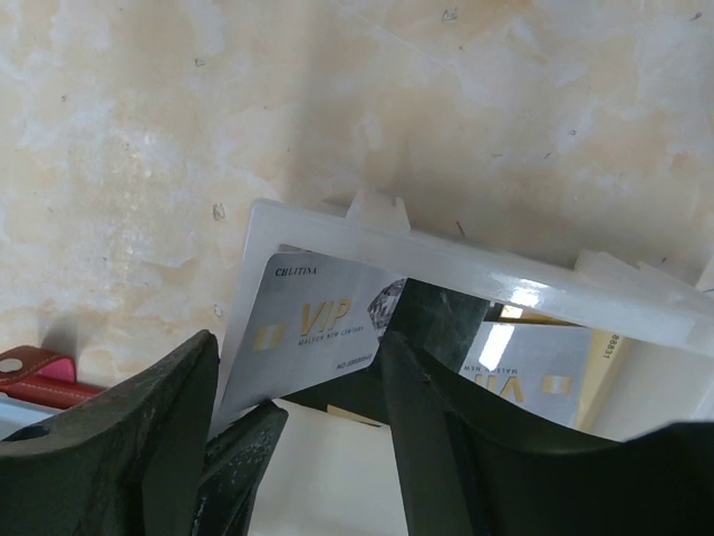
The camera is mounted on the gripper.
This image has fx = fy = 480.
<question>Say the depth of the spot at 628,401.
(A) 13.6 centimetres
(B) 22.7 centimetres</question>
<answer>B</answer>
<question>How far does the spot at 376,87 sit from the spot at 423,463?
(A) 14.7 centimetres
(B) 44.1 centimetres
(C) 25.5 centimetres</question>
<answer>A</answer>
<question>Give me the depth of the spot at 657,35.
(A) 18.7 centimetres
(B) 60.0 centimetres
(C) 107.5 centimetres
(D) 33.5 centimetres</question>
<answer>A</answer>
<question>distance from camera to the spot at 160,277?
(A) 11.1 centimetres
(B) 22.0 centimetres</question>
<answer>B</answer>
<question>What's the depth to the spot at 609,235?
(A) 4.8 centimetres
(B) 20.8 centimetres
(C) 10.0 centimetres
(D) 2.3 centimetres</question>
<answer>B</answer>
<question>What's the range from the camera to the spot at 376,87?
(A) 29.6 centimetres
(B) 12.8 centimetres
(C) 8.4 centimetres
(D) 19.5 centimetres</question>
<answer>D</answer>
